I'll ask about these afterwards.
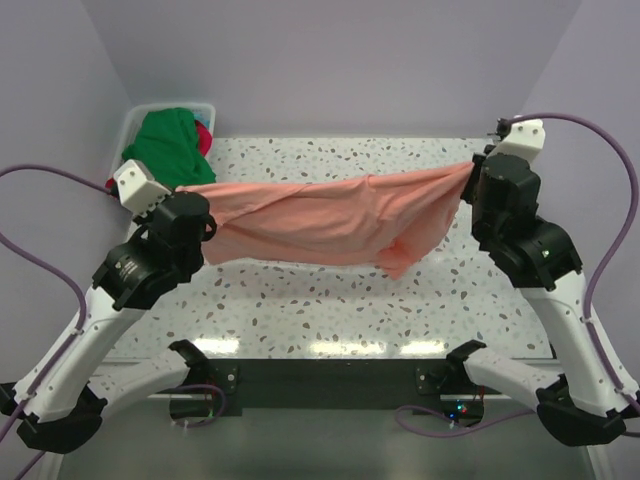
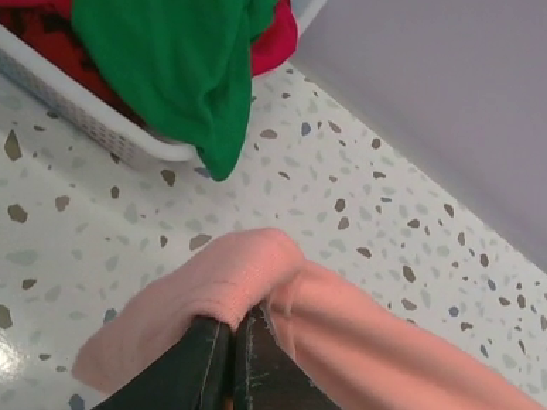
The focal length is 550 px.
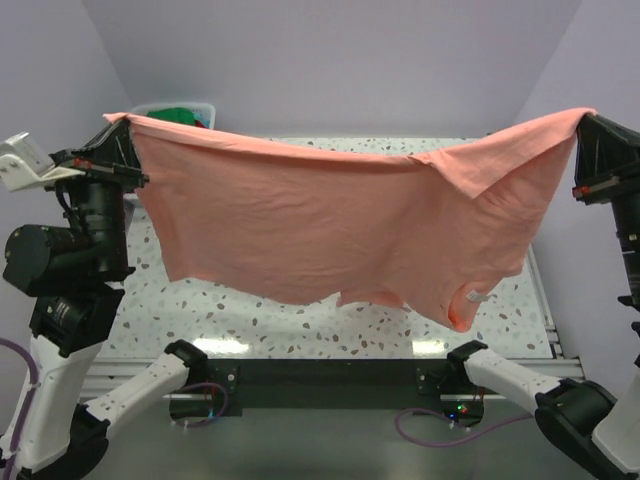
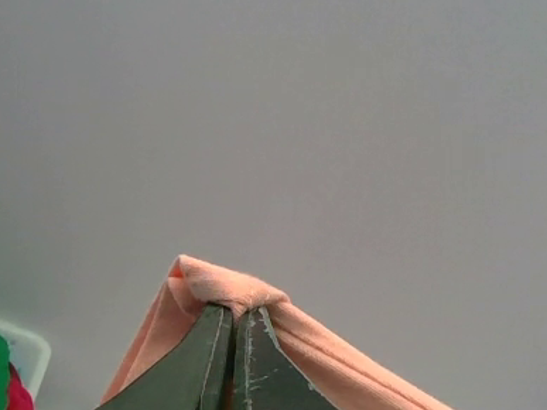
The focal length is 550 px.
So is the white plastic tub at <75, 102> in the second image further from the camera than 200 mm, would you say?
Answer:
yes
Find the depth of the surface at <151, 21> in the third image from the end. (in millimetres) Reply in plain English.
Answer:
Seen from the camera, the surface at <151, 21> in the third image from the end lies at a depth of 484 mm.
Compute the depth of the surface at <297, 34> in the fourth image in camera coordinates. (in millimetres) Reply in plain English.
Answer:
The surface at <297, 34> in the fourth image has a depth from the camera of 645 mm.
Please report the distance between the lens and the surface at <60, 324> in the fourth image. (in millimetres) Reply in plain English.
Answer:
The range from the camera to the surface at <60, 324> in the fourth image is 763 mm.
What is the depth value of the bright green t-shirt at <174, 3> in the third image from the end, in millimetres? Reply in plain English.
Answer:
The distance between the lens and the bright green t-shirt at <174, 3> in the third image from the end is 491 mm.
